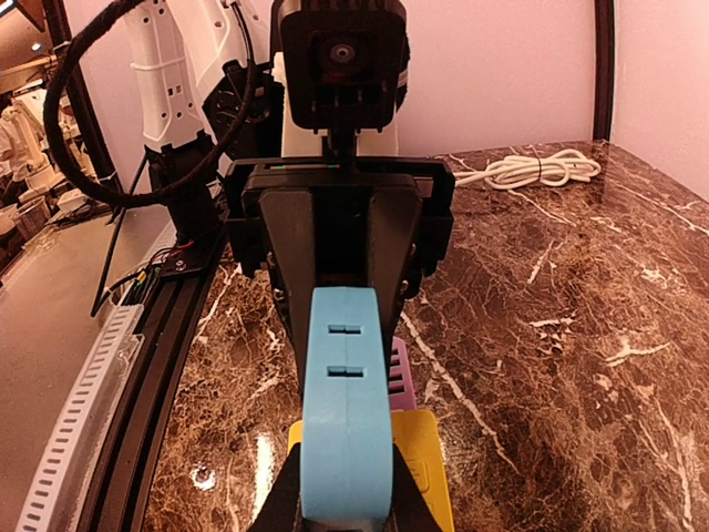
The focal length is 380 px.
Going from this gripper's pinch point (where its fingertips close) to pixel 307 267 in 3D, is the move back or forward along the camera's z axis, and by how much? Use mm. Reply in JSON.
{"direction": "forward", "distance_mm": 33}

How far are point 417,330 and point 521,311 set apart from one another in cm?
9.2

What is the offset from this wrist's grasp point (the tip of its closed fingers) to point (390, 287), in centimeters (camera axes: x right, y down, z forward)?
(1.5, -4.5, 3.0)

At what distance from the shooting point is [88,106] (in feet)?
1.83

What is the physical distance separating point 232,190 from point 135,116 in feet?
2.00

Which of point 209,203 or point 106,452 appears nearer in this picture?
point 106,452

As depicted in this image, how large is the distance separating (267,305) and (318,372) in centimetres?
29.7

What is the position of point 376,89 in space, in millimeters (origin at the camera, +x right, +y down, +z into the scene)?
(10, -55, 109)

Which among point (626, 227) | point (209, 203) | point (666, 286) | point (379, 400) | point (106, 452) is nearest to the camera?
point (379, 400)

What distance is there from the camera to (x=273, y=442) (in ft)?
0.78

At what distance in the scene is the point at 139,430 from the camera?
0.26 meters

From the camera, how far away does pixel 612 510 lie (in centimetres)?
15.0

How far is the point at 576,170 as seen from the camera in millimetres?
452

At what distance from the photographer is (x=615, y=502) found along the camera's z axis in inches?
6.03

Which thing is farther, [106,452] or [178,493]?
[106,452]

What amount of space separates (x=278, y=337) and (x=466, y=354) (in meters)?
0.16

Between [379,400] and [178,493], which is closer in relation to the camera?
[379,400]

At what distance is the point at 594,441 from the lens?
190 millimetres

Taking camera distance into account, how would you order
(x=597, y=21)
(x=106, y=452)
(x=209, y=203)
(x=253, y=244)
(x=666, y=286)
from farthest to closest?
(x=597, y=21)
(x=209, y=203)
(x=666, y=286)
(x=106, y=452)
(x=253, y=244)

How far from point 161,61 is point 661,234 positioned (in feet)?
1.97

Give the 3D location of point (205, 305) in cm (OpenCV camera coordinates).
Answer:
(-14.5, 4.0, 37.9)

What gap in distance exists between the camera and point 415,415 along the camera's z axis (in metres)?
0.14

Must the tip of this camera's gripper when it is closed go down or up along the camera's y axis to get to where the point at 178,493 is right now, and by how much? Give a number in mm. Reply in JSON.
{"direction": "down", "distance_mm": 101}

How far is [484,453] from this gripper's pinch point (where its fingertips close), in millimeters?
155

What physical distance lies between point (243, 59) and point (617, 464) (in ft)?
1.20

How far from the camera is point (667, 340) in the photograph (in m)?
0.23

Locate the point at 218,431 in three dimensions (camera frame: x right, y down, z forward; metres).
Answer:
(-0.091, 0.120, 0.250)
